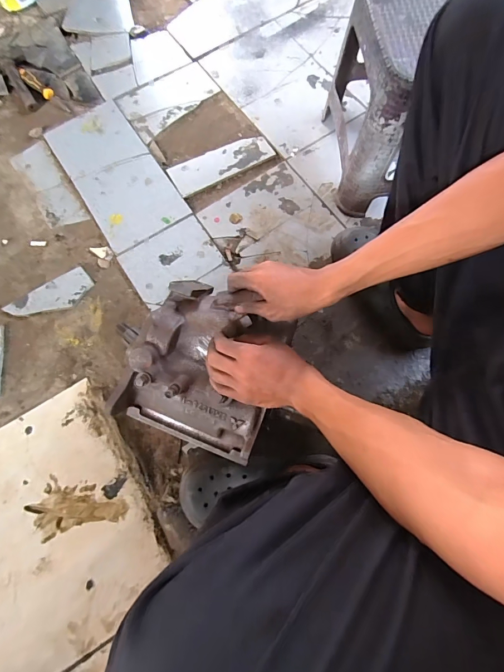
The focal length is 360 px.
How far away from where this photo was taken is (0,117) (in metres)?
0.867

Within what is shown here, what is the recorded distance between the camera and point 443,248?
0.350 meters

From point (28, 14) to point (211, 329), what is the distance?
3.764 feet

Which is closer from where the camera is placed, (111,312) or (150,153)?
(111,312)

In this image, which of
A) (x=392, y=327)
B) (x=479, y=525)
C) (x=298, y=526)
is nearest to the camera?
(x=479, y=525)

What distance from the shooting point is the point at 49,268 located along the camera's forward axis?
77.0 cm

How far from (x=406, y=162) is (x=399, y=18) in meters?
0.296

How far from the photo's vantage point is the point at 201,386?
0.506 meters

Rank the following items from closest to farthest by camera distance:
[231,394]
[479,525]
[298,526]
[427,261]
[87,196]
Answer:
1. [479,525]
2. [298,526]
3. [427,261]
4. [231,394]
5. [87,196]

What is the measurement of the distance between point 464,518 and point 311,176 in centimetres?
75.2

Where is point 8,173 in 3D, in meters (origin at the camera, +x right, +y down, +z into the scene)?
(-0.569, -0.382, 0.825)

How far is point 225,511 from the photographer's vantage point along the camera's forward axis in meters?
0.419

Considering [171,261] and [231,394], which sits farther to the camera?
[171,261]

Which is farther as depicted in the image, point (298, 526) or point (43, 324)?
point (43, 324)

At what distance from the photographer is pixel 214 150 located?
0.817 meters

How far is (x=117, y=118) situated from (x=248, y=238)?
1.516 feet

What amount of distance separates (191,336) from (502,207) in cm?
39.0

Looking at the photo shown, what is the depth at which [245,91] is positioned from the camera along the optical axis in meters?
0.865

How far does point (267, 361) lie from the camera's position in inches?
17.57

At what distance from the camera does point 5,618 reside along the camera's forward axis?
62.2 centimetres

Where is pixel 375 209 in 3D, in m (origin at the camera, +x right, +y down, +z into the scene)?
(0.273, -0.281, 0.771)

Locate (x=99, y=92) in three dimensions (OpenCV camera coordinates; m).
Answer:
(-0.386, -0.621, 0.875)

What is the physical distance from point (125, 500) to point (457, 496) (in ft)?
1.930
